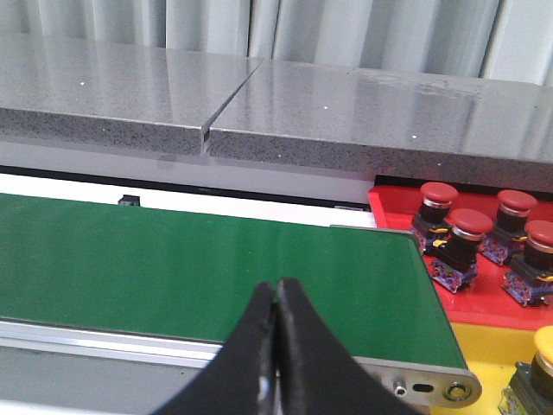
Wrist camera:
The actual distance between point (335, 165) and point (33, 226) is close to 0.325 m.
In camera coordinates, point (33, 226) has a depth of 0.338 m.
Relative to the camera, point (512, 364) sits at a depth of 0.322 m.
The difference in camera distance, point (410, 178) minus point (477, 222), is 0.143 m.
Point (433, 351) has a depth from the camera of 0.247 m.
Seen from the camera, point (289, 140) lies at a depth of 0.510 m.
